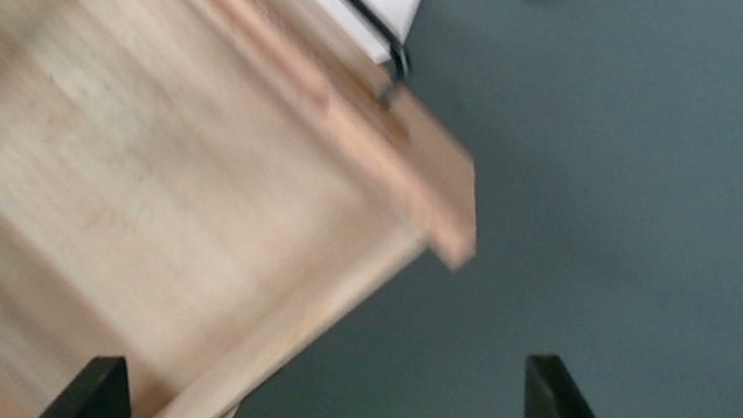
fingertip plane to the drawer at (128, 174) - 25.2 centimetres
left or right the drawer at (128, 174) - Left
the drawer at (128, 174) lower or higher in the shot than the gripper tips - Higher
